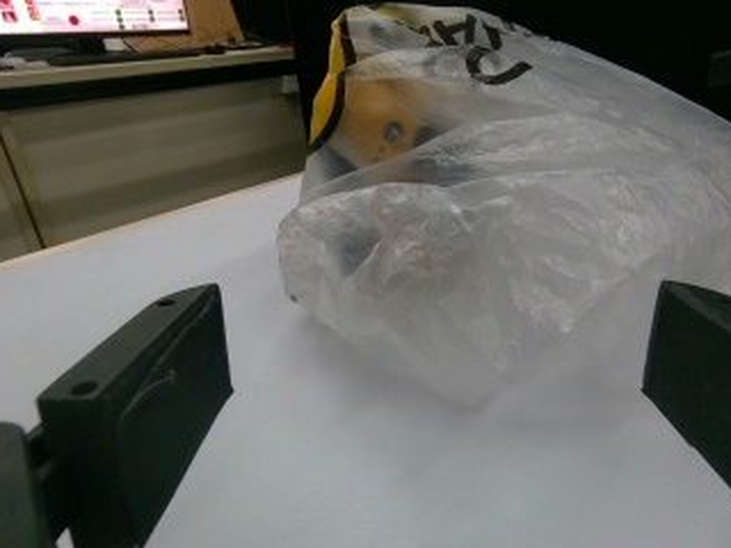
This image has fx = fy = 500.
The distance from the camera to pixel (284, 37) comes out to 228.7cm.
Pixel (23, 327) lies at roughly 31.8cm from the camera.
Pixel (631, 480) sits 19.4cm from the camera.
